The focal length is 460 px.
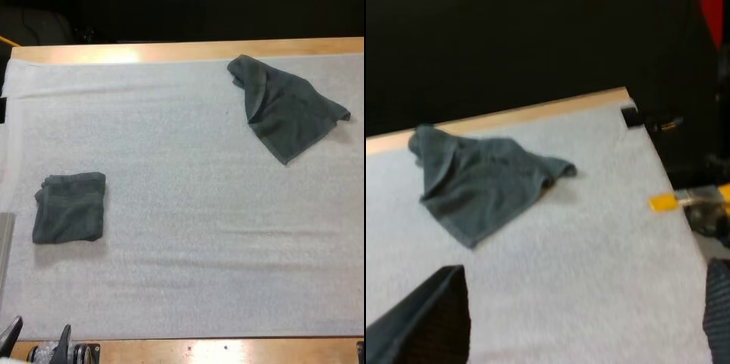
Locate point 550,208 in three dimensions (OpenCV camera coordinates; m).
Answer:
(0.003, 0.037, 0.648)

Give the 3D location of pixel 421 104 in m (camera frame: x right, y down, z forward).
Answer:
(-0.369, -0.226, 1.376)

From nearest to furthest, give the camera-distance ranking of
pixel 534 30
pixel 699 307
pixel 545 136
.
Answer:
pixel 699 307 → pixel 545 136 → pixel 534 30

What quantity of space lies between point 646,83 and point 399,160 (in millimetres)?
852

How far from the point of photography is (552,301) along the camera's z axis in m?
0.53

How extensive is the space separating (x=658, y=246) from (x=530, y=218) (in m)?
0.18

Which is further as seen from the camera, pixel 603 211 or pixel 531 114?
pixel 531 114

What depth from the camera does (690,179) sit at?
64.81 inches

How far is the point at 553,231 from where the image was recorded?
0.61 m

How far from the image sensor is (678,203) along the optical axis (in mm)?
611

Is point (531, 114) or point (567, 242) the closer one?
point (567, 242)

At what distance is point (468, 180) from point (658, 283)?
1.103 ft

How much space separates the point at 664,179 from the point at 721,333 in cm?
56.6

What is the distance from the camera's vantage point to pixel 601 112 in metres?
0.82

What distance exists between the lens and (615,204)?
2.072 feet

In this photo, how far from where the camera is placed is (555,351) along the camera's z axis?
18.79 inches

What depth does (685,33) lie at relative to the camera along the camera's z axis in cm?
133.9

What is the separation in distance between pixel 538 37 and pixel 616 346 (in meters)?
1.02

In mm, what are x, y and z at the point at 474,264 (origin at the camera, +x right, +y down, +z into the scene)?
(-92, 104, 586)

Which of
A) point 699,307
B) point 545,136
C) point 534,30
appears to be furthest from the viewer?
point 534,30

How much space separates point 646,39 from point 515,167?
0.81 metres

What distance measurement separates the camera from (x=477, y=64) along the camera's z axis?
1.33 m

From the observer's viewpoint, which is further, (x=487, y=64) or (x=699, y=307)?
(x=487, y=64)
